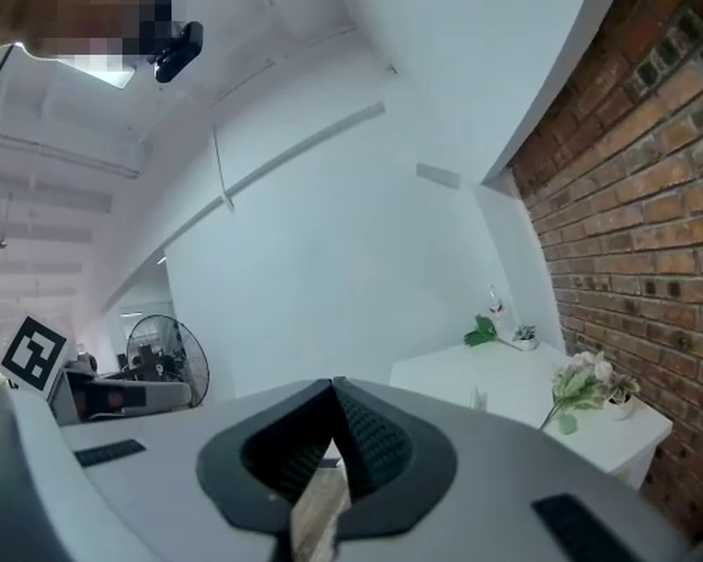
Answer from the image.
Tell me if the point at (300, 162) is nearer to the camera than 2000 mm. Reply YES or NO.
YES
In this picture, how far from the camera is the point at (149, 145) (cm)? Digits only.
160
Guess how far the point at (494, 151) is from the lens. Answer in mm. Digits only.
629
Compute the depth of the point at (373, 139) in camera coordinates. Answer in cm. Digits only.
112
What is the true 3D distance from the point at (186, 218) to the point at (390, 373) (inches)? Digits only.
77
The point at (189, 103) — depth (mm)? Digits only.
1341
